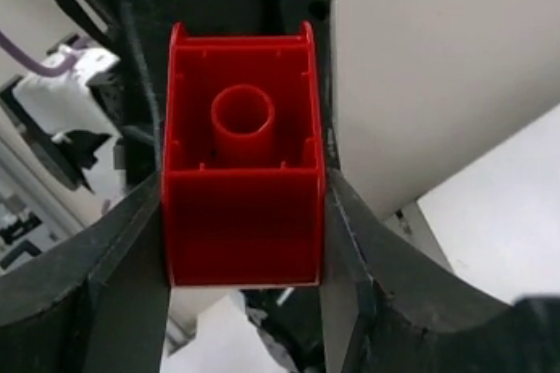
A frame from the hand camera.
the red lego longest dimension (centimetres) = 5.4
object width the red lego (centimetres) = 3.2
